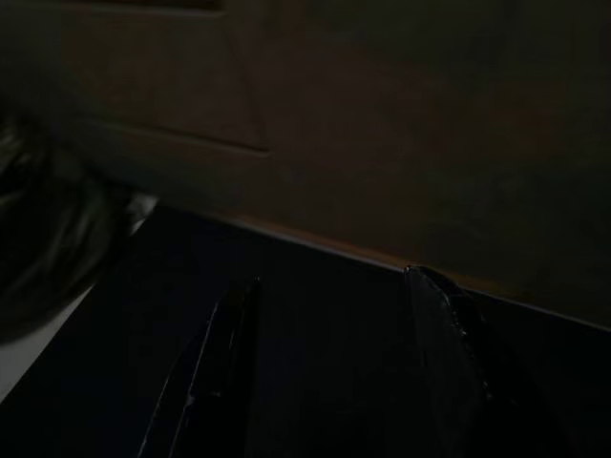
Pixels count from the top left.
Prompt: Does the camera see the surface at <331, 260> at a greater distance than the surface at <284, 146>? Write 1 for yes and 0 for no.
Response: 1

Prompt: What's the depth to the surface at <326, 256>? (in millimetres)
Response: 898

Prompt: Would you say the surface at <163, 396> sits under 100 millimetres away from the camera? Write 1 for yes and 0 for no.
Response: 1

